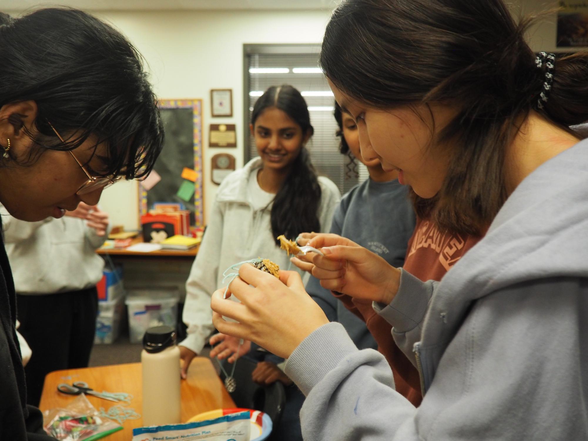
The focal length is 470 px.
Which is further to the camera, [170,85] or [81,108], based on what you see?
[170,85]

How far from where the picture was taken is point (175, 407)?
4.55 ft

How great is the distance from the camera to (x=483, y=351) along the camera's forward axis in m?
0.62

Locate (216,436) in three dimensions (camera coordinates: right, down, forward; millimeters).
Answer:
(-188, 526, 1136)

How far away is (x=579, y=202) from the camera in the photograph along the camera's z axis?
60 centimetres

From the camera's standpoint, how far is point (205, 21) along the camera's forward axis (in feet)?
15.5

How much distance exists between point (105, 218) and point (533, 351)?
2.64 m

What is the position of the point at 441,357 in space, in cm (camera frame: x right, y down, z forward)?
(22, 21, 71)

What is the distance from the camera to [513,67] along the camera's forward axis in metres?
0.78

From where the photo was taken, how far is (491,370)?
0.60 metres

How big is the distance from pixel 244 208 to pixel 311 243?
1.02m

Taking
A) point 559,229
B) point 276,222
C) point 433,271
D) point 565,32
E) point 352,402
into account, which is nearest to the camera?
point 559,229

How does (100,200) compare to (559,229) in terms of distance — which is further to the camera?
(100,200)

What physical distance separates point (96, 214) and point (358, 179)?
10.0 feet

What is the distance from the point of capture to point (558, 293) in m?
0.59

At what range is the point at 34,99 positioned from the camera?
917 mm

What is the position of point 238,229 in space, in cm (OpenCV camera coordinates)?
(-26, 4, 218)

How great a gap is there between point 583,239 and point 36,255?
2.71m

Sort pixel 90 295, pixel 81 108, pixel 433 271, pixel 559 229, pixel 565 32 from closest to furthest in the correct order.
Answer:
pixel 559 229
pixel 81 108
pixel 433 271
pixel 90 295
pixel 565 32

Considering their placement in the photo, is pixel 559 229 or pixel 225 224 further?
pixel 225 224

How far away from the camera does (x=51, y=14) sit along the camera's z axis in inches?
38.3

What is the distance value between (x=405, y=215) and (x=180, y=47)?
3.87 meters

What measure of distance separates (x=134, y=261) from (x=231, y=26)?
8.67 feet
